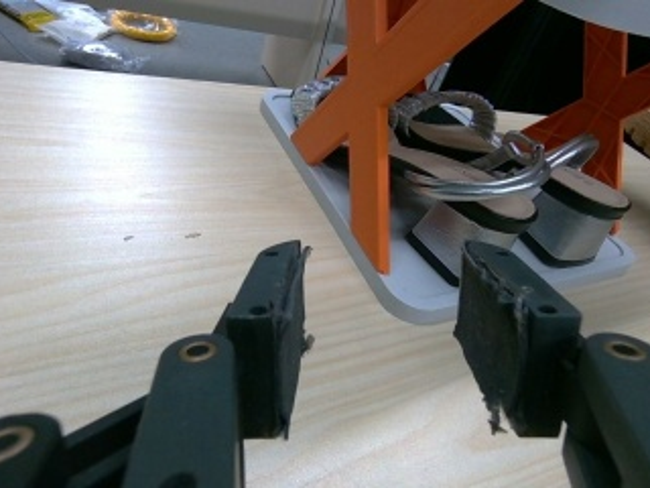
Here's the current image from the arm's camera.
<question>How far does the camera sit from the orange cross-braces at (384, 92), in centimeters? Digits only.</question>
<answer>22.9</answer>
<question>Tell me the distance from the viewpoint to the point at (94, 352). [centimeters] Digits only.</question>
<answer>18.6</answer>
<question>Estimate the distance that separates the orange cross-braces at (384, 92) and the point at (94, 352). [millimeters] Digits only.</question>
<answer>182</answer>
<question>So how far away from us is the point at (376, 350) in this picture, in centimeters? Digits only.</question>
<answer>22.2</answer>
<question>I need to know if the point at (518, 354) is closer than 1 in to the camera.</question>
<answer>No</answer>
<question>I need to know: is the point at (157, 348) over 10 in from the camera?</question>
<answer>No</answer>
